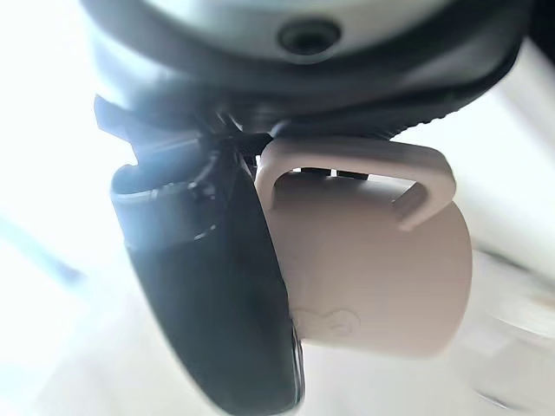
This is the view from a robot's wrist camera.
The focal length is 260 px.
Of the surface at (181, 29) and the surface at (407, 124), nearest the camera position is the surface at (181, 29).
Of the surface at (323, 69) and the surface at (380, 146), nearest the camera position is the surface at (323, 69).
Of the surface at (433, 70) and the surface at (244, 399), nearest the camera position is the surface at (433, 70).
